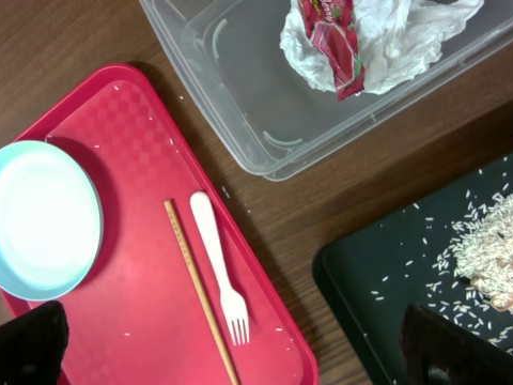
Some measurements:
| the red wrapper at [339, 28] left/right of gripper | right |
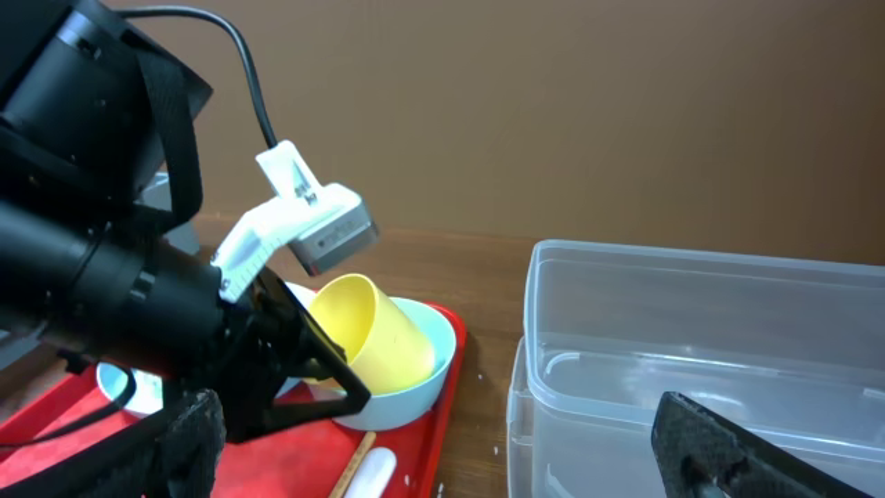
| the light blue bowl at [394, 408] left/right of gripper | left |
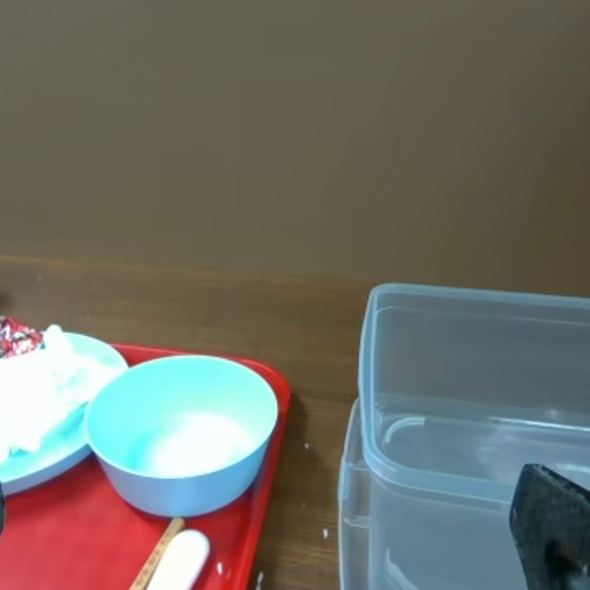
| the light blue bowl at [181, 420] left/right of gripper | left |
